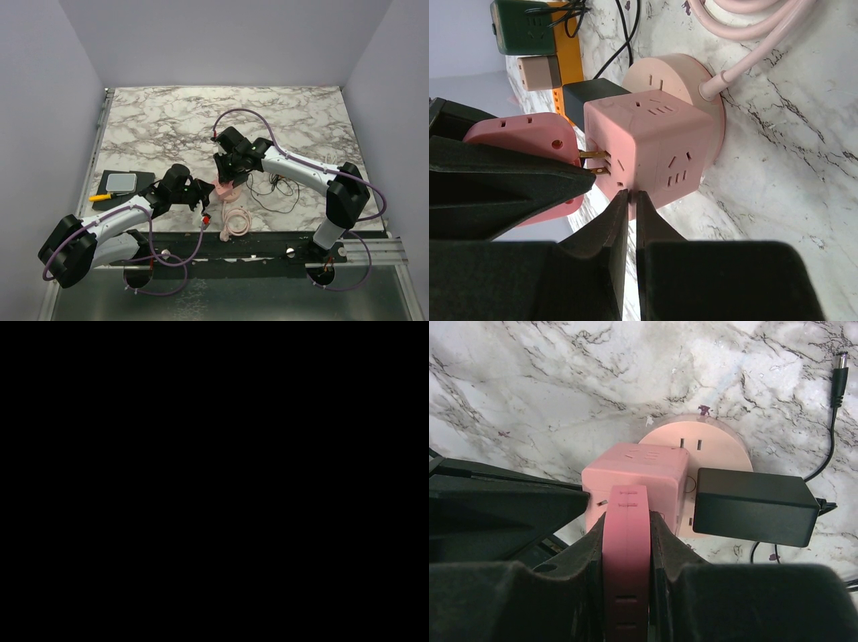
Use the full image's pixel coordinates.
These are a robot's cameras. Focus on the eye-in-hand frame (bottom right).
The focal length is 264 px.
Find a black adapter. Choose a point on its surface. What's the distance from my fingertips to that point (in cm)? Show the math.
Where the fingertips would meet: at (635, 517), depth ≈ 14.9 cm
Black adapter: at (754, 505), depth ≈ 15.4 cm
Forward = object depth - fingertip depth = 15.4 - 14.9 = 0.5 cm
Right of the fingertips ≈ 7.0 cm
Down from the fingertips ≈ -0.7 cm
Distance = √(forward² + right² + down²) = √(0.5² + 7.0² + (-0.7)²) = 7.1 cm
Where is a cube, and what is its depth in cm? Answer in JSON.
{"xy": [636, 471], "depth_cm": 15.1}
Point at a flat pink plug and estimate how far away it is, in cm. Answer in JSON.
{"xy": [625, 542], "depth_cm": 9.6}
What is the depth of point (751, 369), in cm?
19.1
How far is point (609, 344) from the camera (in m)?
0.208
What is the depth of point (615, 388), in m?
0.220
